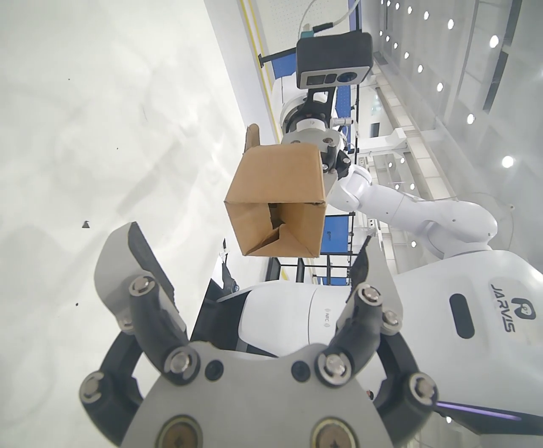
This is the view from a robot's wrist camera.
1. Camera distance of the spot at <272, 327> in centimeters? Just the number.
48.4
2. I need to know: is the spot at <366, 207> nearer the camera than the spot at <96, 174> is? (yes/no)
no
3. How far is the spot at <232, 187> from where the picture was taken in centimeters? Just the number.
17.9
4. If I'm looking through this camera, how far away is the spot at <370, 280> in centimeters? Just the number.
9.0
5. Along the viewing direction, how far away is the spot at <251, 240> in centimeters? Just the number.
21.5
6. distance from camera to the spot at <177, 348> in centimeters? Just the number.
6.3
